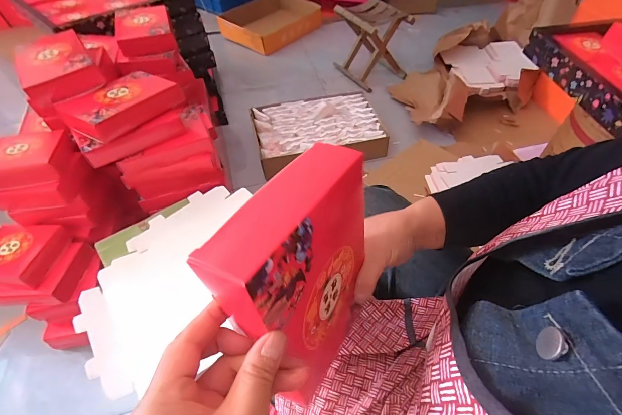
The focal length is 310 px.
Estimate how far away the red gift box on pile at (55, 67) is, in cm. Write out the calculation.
Edges: (20, 84), (100, 55)
True size: about 17.7 cm
Apparent size = sqrt((100 - 20)^2 + (84 - 55)^2) = 85 px
Depth = focal length * true size / apparent size = 310 * 17.7 / 85 = 64.6 cm
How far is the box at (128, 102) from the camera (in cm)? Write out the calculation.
Edges: (67, 127), (176, 83)
True size: about 24.9 cm
Apparent size = sqrt((176 - 67)^2 + (127 - 83)^2) = 118 px
Depth = focal length * true size / apparent size = 310 * 24.9 / 118 = 65.4 cm
